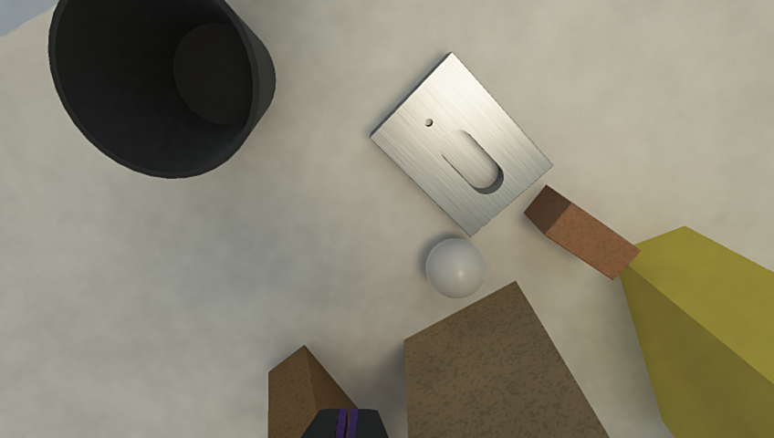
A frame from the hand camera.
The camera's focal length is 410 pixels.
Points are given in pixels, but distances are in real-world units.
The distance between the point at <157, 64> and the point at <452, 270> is 21 cm.
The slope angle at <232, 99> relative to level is 0°.
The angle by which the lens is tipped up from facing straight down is 20°.
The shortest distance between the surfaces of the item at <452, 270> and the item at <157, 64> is 13 cm.
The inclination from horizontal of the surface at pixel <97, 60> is 79°.
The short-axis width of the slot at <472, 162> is 2 cm.
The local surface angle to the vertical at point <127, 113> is 10°.
